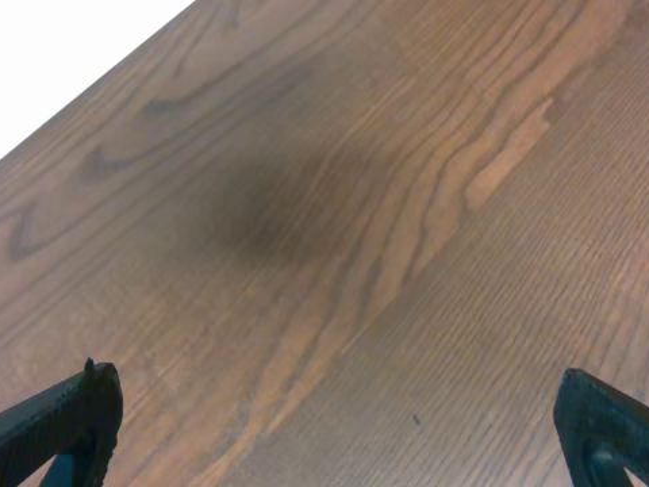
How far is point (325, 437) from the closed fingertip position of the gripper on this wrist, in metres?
0.22

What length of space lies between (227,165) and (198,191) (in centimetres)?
3.3

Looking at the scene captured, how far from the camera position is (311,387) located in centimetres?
30.5

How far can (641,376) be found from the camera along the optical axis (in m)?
0.28

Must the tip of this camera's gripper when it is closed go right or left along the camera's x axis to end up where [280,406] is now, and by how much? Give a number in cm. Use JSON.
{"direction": "left", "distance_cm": 3.3}

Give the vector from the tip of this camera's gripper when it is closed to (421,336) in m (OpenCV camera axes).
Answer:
(0.065, 0.030, 0.211)

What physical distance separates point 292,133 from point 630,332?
0.29m

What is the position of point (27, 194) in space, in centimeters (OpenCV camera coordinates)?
(-26.2, -4.4, 39.2)

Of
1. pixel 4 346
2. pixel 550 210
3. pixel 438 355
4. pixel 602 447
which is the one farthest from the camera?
pixel 4 346

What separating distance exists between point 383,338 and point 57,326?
0.827 feet

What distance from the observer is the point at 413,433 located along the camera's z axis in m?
0.29

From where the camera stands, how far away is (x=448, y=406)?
0.29 meters

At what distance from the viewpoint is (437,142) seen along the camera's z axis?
35.6 cm

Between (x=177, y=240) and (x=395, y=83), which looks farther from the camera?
(x=395, y=83)

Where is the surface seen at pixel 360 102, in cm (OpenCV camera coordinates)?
(3.1, -12.2, 37.9)

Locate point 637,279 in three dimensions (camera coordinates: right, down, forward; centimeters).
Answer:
(21.9, 2.5, 29.8)

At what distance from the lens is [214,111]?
1.301 ft

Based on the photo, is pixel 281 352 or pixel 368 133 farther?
pixel 368 133

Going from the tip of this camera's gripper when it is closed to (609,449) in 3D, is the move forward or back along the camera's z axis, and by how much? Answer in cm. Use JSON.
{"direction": "back", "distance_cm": 1.9}

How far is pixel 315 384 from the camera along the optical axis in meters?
0.30

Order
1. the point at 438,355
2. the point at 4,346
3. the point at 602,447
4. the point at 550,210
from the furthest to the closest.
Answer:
the point at 4,346 → the point at 550,210 → the point at 438,355 → the point at 602,447

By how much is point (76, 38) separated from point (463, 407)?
0.42 meters

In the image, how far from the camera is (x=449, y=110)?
1.195 feet

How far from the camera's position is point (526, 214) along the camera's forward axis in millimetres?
325

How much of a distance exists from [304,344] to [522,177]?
0.686ft

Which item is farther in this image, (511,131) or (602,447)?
(511,131)

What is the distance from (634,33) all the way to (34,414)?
1.571 feet
